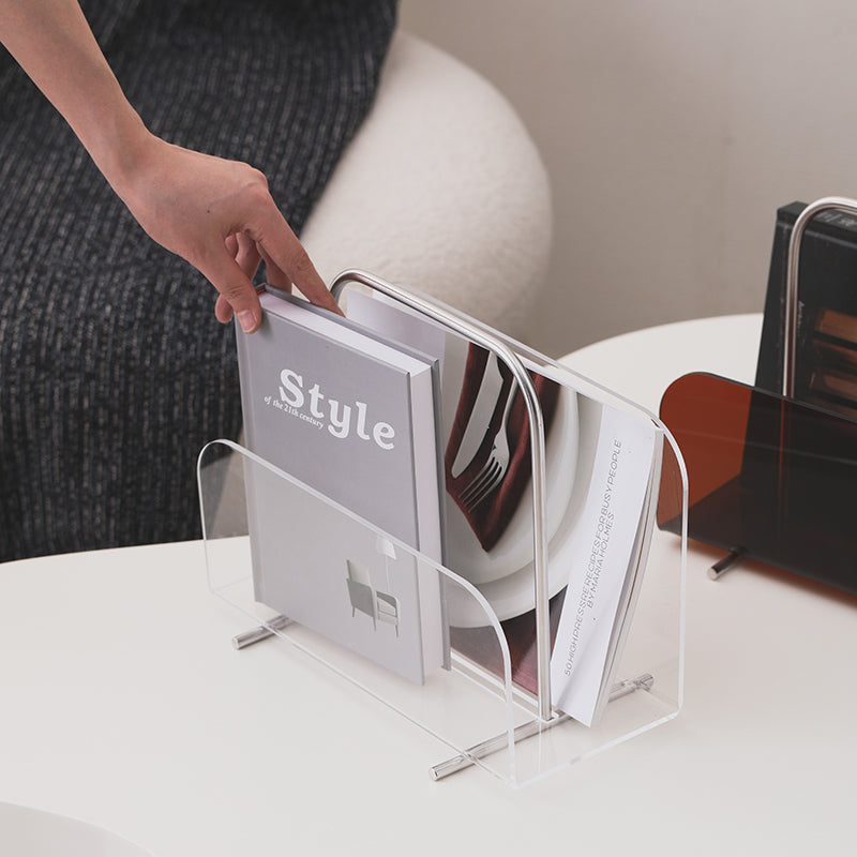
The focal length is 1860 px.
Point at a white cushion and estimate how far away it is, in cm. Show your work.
Pixel: (440, 193)
Edges: (393, 39), (511, 334)
Size in the image = sqrt((511 - 393)^2 + (334 - 39)^2) = 318 px
Physical size: about 35.3 cm
Depth = focal length * physical size / size in the image = 1860 * 35.3 / 318 = 206.5 cm
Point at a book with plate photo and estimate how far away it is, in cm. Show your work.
Pixel: (502, 507)
Edges: (422, 314), (602, 712)
Size in the image = sqrt((602 - 422)^2 + (712 - 314)^2) = 437 px
Physical size: about 25.9 cm
Depth = focal length * physical size / size in the image = 1860 * 25.9 / 437 = 110.2 cm
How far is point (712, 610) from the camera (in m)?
1.232
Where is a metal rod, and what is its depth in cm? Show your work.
Pixel: (536, 453)
Edges: (397, 286), (552, 713)
Size in the image = sqrt((552 - 397)^2 + (713 - 286)^2) = 454 px
Physical size: about 26.6 cm
Depth = focal length * physical size / size in the image = 1860 * 26.6 / 454 = 109.0 cm
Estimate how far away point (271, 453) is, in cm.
120.1
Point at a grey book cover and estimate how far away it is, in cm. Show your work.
Pixel: (350, 464)
Edges: (299, 300), (399, 673)
Size in the image = sqrt((399 - 299)^2 + (673 - 300)^2) = 386 px
Physical size: about 23.7 cm
Depth = focal length * physical size / size in the image = 1860 * 23.7 / 386 = 114.2 cm
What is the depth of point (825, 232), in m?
1.291
